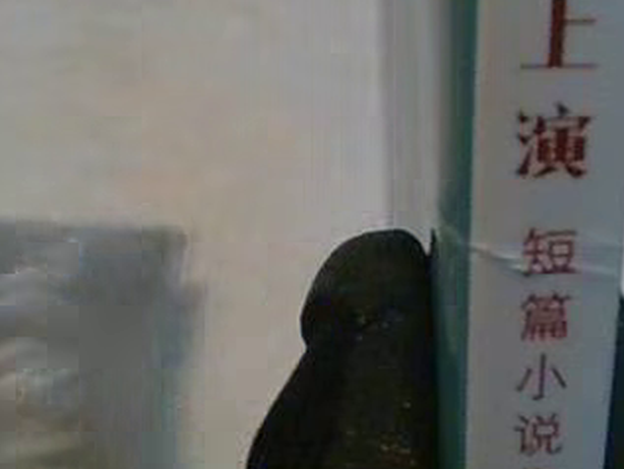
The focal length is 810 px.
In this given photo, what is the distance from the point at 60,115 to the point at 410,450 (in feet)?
1.875

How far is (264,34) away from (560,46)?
1.937ft

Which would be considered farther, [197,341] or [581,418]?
[197,341]

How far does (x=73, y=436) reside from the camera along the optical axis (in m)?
0.249

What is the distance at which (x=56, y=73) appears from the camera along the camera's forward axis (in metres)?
0.642

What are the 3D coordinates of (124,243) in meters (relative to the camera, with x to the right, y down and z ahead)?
(-0.078, 0.004, 0.352)

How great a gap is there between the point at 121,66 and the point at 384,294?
58.9 cm

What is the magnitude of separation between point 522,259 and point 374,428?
19mm

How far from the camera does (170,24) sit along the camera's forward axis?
0.668 metres

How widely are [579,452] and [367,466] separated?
16 millimetres

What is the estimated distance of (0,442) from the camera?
0.762ft

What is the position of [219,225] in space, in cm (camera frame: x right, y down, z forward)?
(-5.1, -0.5, 46.2)

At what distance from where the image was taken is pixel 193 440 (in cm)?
35.2

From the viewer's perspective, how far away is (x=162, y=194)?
1.630ft

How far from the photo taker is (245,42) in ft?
2.033

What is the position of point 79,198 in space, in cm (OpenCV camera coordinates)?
(-14.1, -2.2, 51.1)

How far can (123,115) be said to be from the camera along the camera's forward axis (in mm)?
577

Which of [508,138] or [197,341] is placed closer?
[508,138]

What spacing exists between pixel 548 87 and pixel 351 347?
0.029 metres

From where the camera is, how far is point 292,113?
53.4 centimetres
